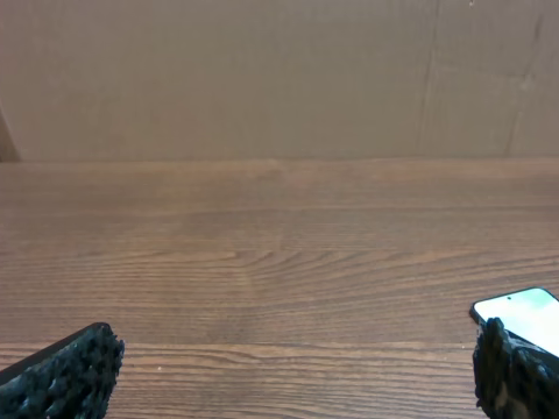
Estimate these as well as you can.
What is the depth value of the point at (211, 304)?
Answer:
That's 344 mm.
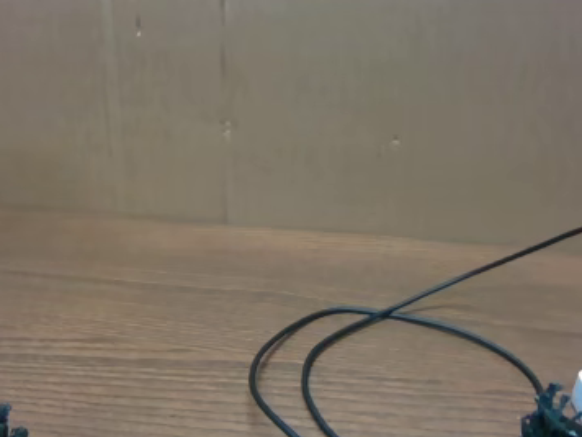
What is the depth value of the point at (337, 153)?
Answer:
That's 610 mm.
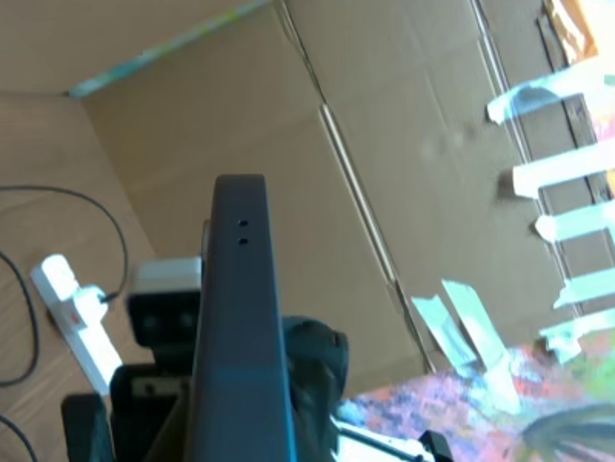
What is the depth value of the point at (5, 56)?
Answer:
That's 591 mm.
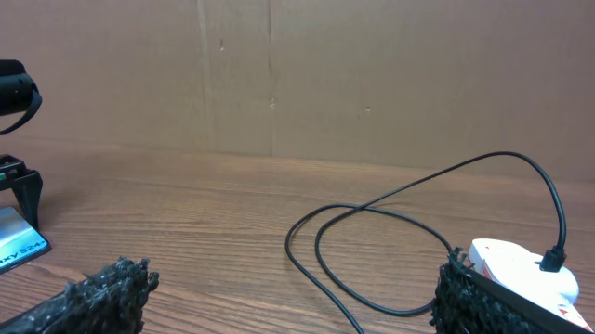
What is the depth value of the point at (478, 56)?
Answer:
That's 510 mm.
